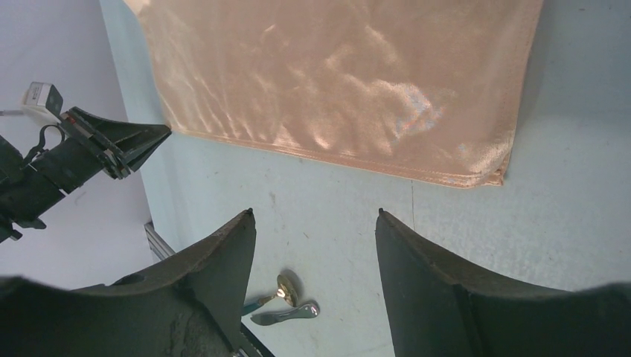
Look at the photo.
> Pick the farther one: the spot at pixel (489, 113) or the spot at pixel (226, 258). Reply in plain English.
Of the spot at pixel (489, 113) and the spot at pixel (226, 258), the more distant from the viewpoint is the spot at pixel (489, 113).
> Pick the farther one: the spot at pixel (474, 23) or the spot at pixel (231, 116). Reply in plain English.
Of the spot at pixel (474, 23) and the spot at pixel (231, 116), the more distant from the viewpoint is the spot at pixel (231, 116).
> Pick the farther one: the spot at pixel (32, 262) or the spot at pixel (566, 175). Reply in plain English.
Of the spot at pixel (32, 262) and the spot at pixel (566, 175), the more distant from the viewpoint is the spot at pixel (32, 262).
